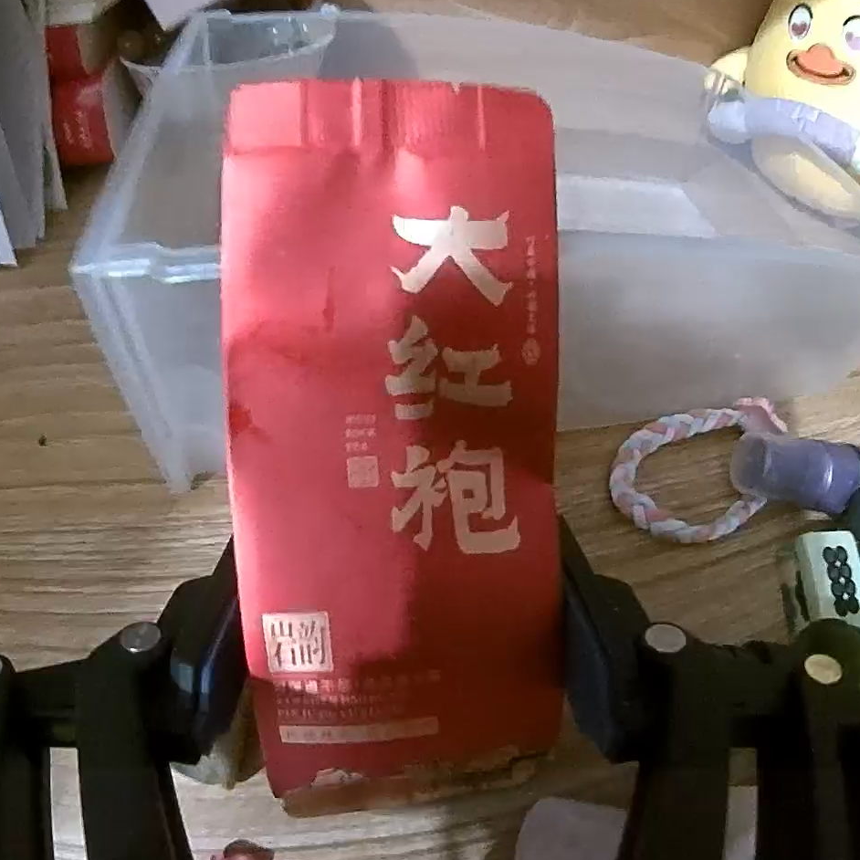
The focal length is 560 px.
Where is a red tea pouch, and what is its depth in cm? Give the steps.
Location: (386, 215)
Opposite edges: (229, 447), (554, 443)
Apparent size = sqrt((554 - 229)^2 + (447 - 443)^2) = 325 px
Actual size ≈ 5.3 cm
Depth = focal length * actual size / apparent size = 560 * 5.3 / 325 = 9.1 cm
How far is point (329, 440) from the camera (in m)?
0.086
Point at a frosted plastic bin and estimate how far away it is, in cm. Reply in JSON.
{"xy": [706, 289], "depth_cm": 11.7}
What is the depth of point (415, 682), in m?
0.084
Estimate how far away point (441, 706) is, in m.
0.084
